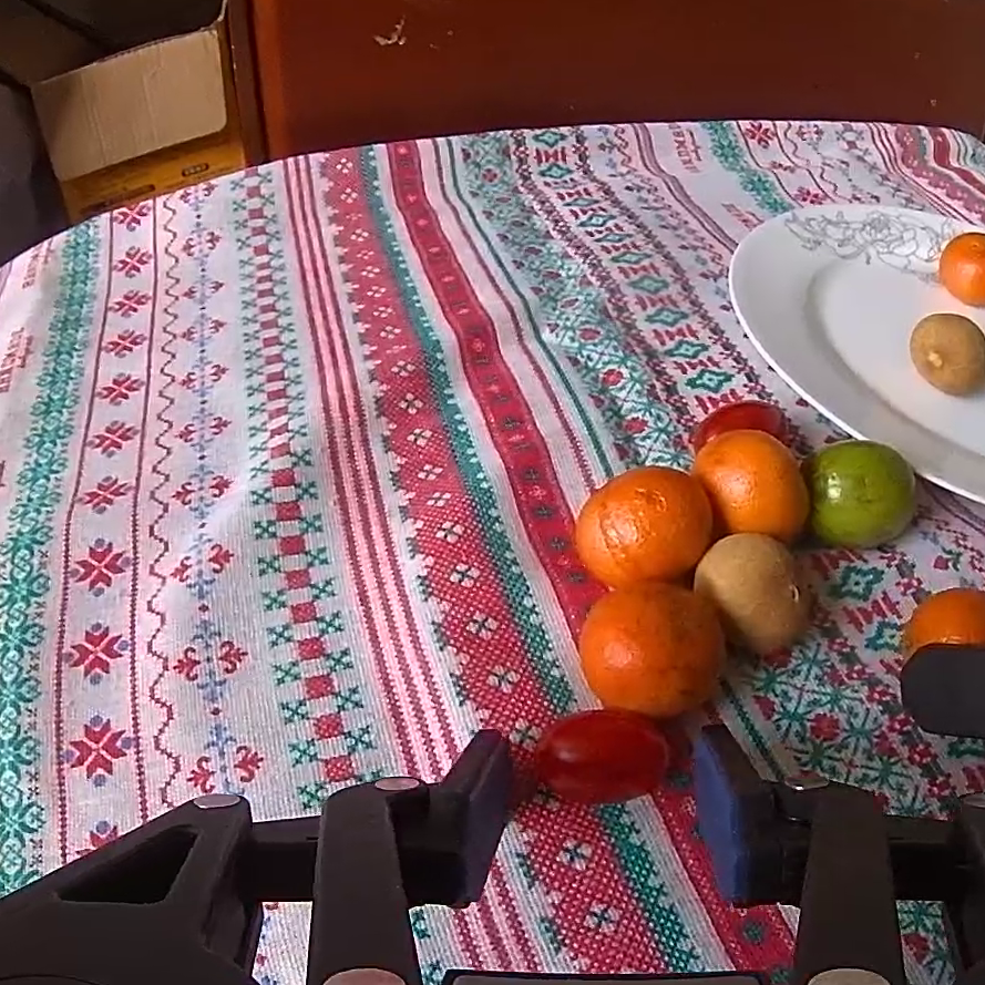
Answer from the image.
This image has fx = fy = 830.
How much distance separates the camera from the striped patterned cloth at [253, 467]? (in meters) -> 0.220
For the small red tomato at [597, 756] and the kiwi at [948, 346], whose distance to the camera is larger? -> kiwi
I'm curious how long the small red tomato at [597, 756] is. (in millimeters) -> 27
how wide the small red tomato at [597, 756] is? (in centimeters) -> 1.9
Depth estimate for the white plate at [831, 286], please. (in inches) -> 12.0
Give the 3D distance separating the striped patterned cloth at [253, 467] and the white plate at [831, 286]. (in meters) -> 0.222
